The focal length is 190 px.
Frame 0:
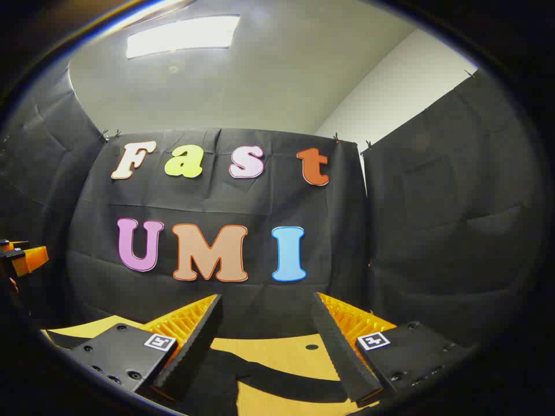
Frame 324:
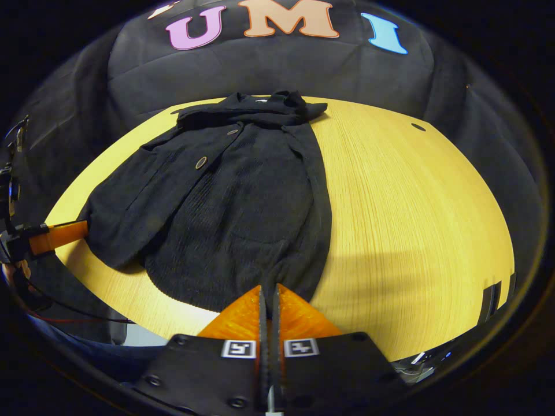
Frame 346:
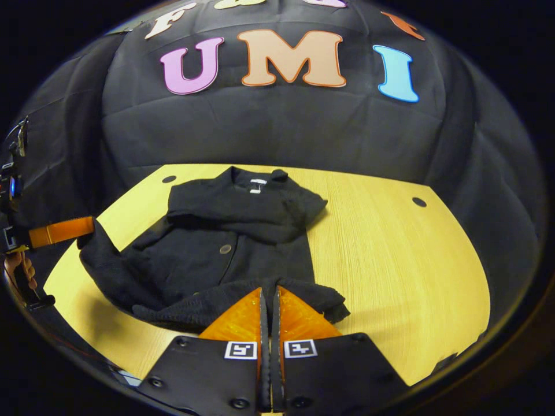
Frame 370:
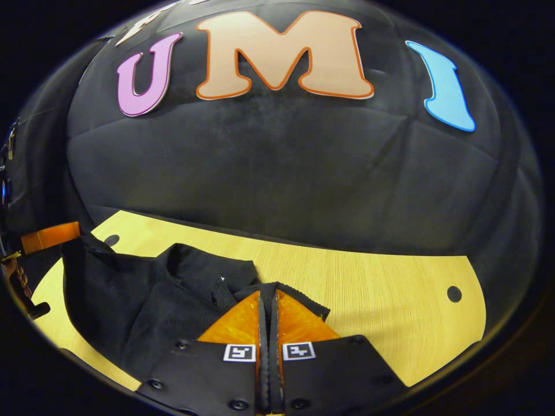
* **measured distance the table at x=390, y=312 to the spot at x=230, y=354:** 0.281 meters
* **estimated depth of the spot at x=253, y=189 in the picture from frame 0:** 0.961 meters
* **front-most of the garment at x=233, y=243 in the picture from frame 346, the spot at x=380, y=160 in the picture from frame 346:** the garment at x=233, y=243 in the picture from frame 346
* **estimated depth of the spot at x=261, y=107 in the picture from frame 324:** 0.328 meters
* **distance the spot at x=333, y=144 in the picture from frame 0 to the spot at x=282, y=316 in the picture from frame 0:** 1.240 meters
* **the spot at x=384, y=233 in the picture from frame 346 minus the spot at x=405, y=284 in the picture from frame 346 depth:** 0.109 meters
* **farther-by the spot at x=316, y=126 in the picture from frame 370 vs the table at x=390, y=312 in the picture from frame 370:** 0.111 meters
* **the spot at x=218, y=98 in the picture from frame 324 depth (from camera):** 0.623 meters
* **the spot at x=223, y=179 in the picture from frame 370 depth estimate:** 0.412 meters
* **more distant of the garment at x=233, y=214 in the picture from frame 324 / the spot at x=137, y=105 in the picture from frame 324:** the spot at x=137, y=105 in the picture from frame 324
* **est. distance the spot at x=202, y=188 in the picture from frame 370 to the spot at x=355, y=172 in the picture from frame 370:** 0.341 meters
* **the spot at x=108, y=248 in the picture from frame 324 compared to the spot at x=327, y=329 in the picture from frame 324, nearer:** the spot at x=327, y=329 in the picture from frame 324
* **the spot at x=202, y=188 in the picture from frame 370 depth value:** 0.429 meters
